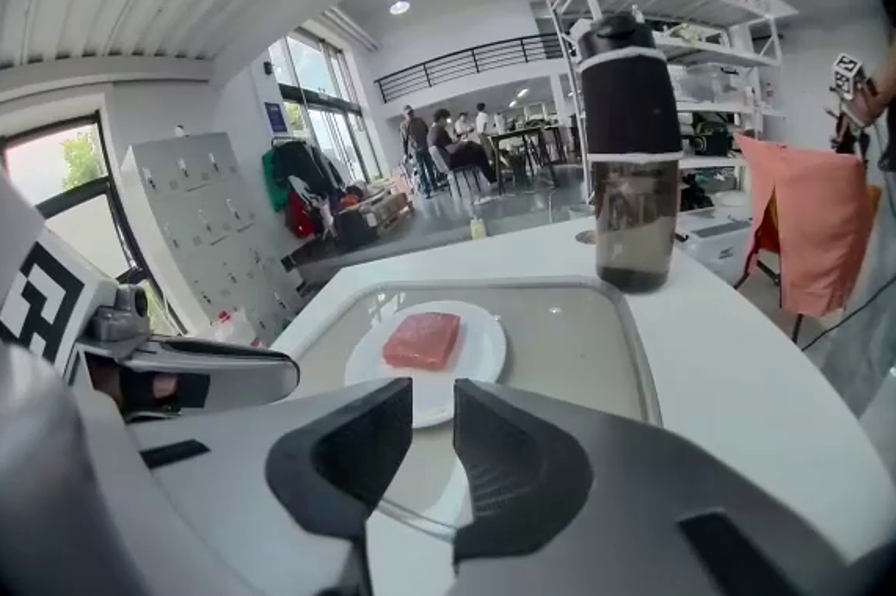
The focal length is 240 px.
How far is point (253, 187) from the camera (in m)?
2.159
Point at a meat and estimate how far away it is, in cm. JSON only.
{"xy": [424, 337], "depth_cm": 20.9}
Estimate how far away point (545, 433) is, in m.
0.060
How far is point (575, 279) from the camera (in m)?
0.248
